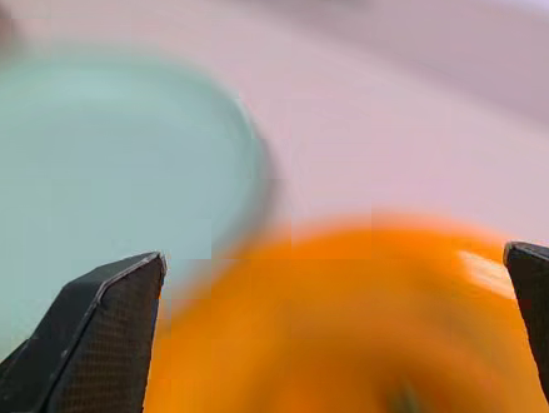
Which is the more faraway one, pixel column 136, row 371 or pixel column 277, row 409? pixel column 277, row 409
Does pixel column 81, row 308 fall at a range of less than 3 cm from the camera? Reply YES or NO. NO
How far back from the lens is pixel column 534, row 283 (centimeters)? roughly 9.0 cm
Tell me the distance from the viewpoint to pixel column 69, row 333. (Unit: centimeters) roughly 6.6 cm
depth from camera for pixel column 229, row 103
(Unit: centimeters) roughly 30.2 cm
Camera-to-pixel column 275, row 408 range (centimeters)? roughly 17.2 cm
